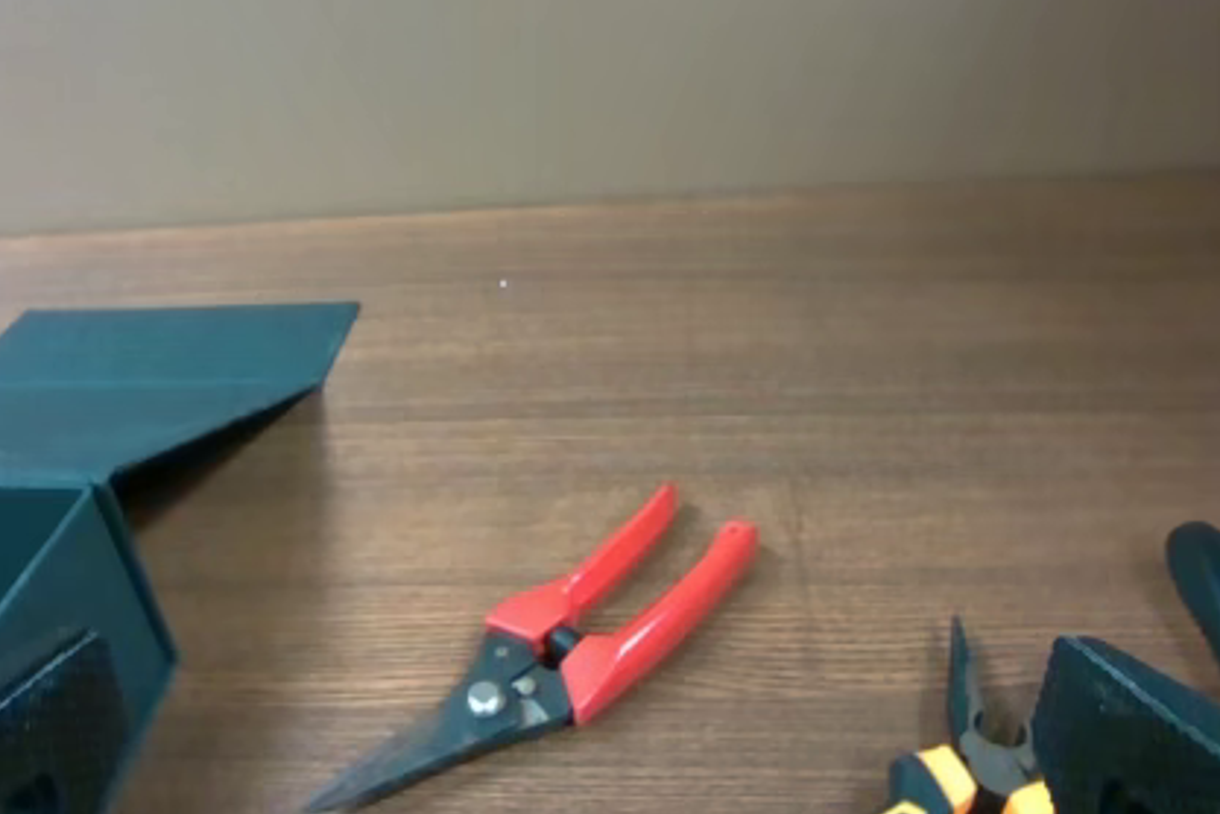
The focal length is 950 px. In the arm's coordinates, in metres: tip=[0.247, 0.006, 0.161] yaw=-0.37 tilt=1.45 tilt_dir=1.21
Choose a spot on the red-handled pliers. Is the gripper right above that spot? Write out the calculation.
Red-handled pliers: at (548, 671)
Where the gripper would land: below the picture
Gap right in the picture ≈ -0.021 m
Gap up in the picture ≈ 0.134 m
Picture right, in the arm's axes = (cos(yaw), sin(yaw)) = (cos(-0.37), sin(-0.37)) = (0.932, -0.362)
Picture up, in the arm's axes = (-sin(yaw), cos(yaw)) = (0.362, 0.932)
Move = gap right * picture right + gap up * picture up = -0.021 * (0.932, -0.362) + 0.134 * (0.362, 0.932) = (0.029, 0.132) m
Goal = tip + move = (0.247, 0.006) + (0.029, 0.132) = (0.276, 0.138) m
Distance to move = sqrt(0.029^2 + 0.132^2) = 0.135 m
Lined up (within 0.02 m)? 0.135 >= 0.02, so no
